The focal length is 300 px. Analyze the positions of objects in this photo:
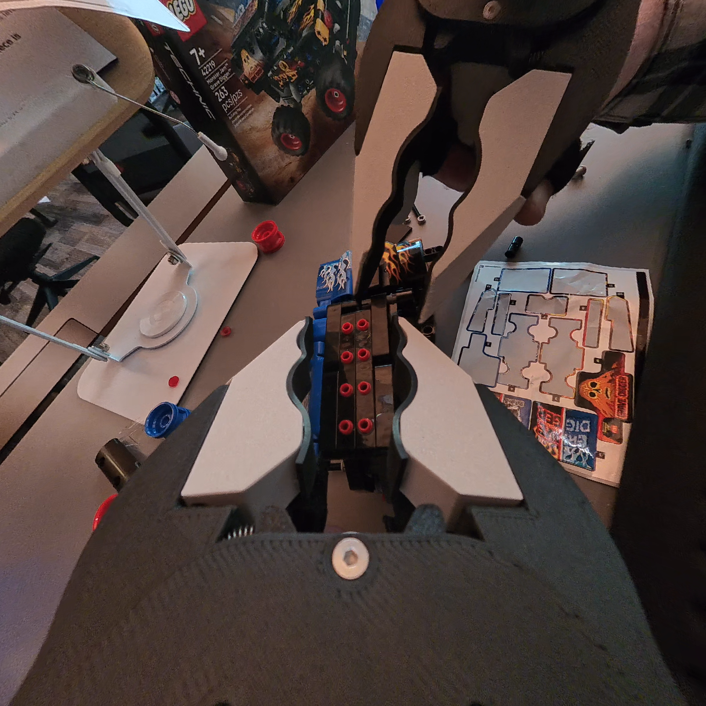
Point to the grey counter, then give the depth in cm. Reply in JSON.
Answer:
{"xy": [290, 267], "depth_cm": 31.5}

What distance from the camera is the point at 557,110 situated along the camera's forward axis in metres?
0.107

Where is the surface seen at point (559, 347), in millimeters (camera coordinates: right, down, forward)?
(133, -4, 191)

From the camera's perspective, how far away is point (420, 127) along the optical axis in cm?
12.4

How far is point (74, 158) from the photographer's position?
0.692 ft

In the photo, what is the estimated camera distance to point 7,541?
0.271 meters

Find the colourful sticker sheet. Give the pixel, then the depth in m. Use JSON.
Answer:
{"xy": [550, 363], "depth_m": 0.189}

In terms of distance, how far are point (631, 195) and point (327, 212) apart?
0.269 m

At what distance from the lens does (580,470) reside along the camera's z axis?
0.522 ft

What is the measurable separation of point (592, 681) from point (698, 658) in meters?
0.137

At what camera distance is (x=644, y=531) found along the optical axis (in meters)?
0.131

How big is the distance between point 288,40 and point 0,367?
1.874 ft

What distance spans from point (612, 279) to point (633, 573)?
17.0cm

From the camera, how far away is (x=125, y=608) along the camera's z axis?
0.047 m

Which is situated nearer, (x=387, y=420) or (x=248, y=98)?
(x=387, y=420)

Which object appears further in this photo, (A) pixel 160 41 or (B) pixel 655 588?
(A) pixel 160 41

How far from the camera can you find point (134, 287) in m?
0.404

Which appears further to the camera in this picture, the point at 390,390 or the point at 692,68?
the point at 692,68

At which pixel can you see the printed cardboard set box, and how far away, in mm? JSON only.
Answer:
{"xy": [267, 88], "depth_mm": 312}

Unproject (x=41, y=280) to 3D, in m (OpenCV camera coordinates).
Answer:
(-1.840, -0.427, 1.748)
